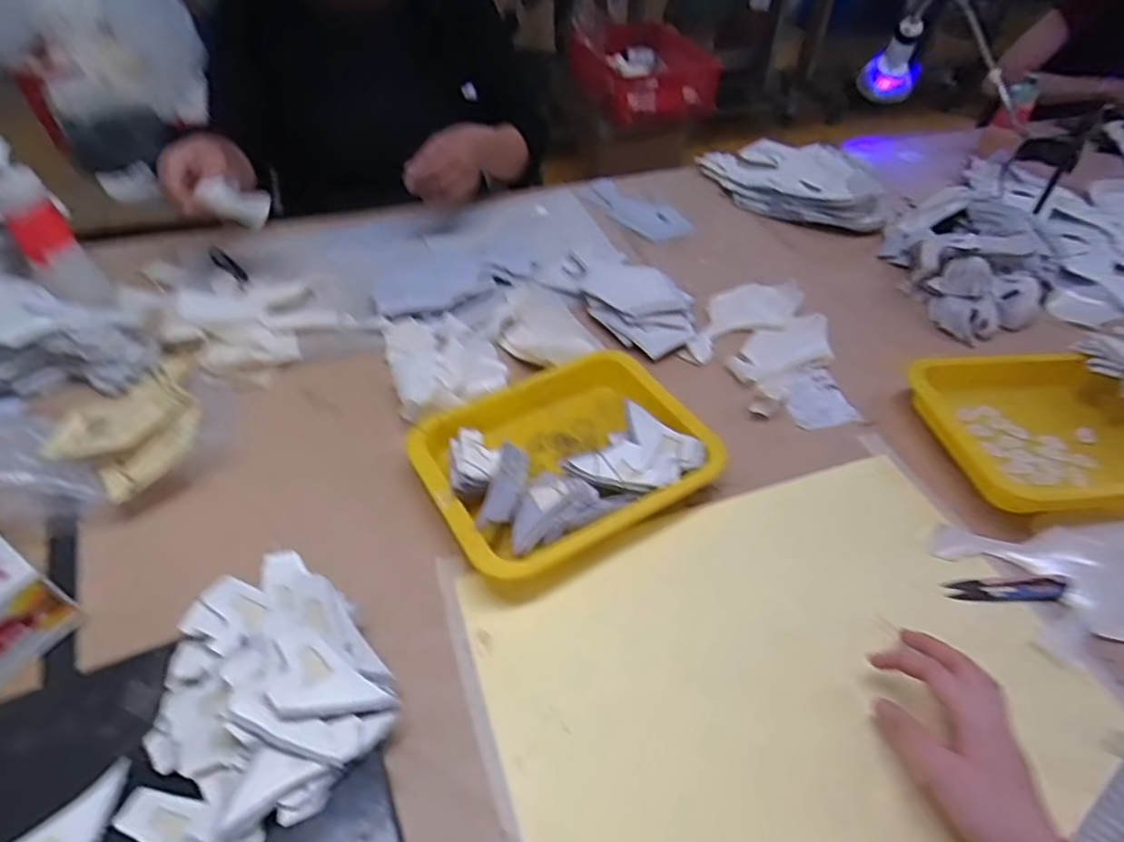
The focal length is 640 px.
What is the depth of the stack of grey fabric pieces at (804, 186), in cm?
104.7
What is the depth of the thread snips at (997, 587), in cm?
53.1
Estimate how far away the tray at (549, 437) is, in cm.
60.4
